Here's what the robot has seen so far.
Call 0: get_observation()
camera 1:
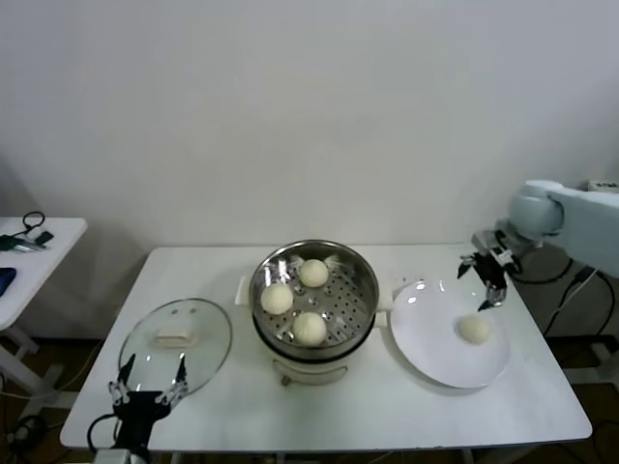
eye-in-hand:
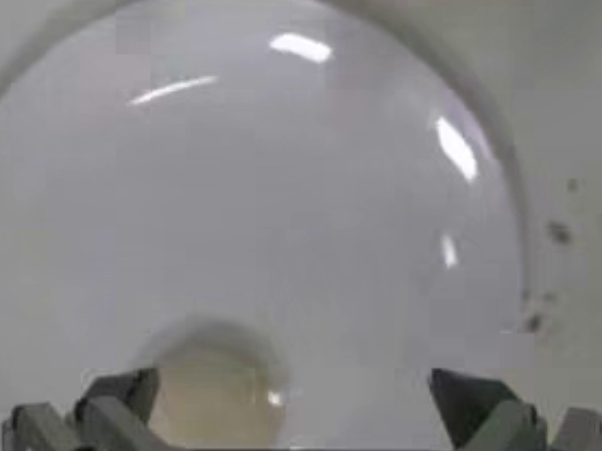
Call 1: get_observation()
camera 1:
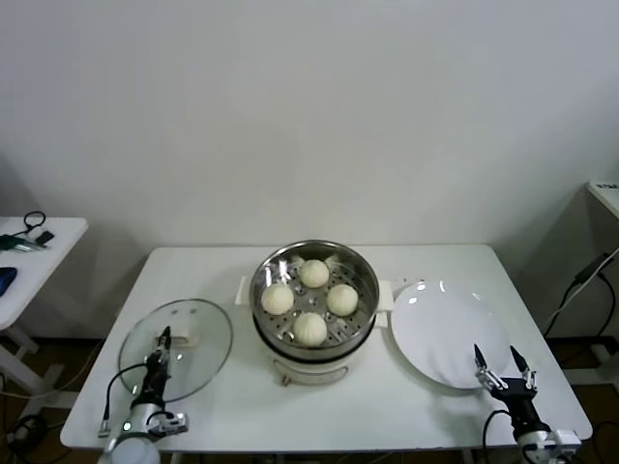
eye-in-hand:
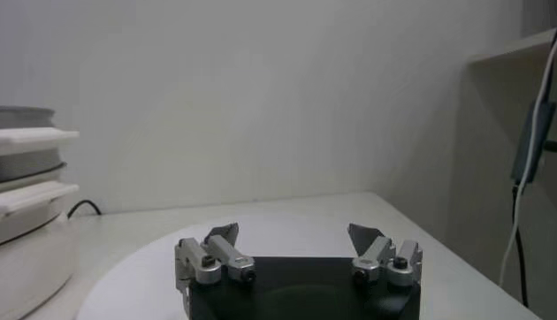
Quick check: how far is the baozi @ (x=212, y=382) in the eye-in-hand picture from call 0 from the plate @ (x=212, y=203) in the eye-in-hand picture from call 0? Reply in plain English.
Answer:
Close to 100 mm.
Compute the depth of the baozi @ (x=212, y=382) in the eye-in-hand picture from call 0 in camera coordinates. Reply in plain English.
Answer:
About 398 mm.
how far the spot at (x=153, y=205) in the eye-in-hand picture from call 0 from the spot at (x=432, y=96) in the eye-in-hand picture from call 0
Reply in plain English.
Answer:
Roughly 163 mm in a straight line.
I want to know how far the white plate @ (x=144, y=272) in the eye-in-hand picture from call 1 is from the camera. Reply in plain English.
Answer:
About 351 mm from the camera.
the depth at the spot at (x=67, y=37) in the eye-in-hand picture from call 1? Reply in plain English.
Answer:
Around 606 mm.
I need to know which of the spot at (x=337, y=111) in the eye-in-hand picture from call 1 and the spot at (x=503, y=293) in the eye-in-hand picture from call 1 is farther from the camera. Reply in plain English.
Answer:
I'd go with the spot at (x=337, y=111) in the eye-in-hand picture from call 1.
